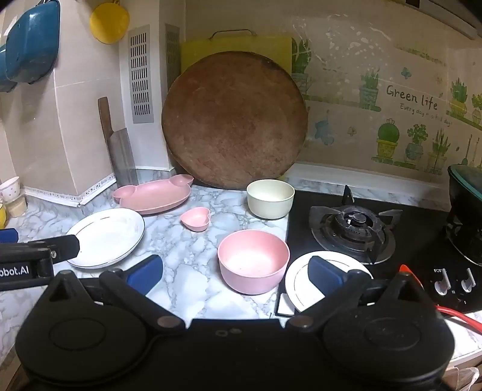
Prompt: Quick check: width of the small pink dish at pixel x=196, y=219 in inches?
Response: 2.6 inches

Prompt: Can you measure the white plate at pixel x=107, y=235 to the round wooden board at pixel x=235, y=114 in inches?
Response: 16.5 inches

